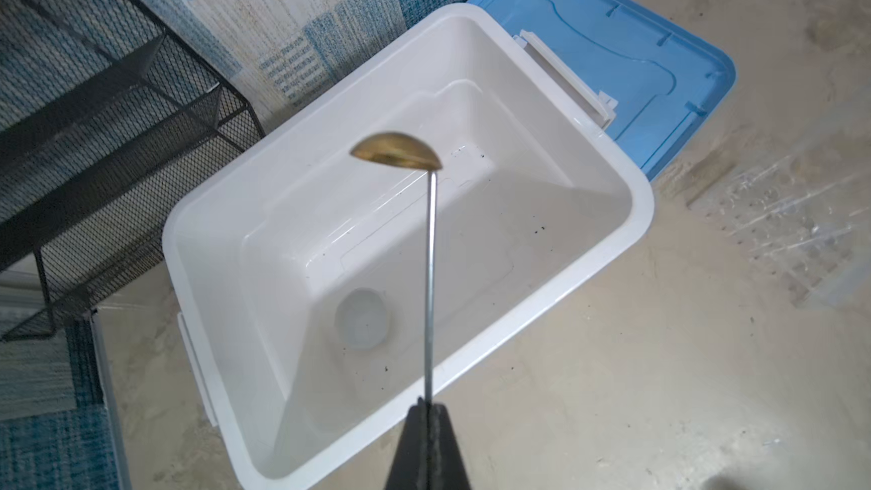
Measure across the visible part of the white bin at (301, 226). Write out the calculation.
Physical span ≈ 23.6 cm
Opposite edges: (287, 121), (470, 366)
Span in pixels = √((470 - 287)² + (366 - 121)²) = 306 px
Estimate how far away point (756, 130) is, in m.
0.382
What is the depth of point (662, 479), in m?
0.316
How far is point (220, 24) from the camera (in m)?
0.371
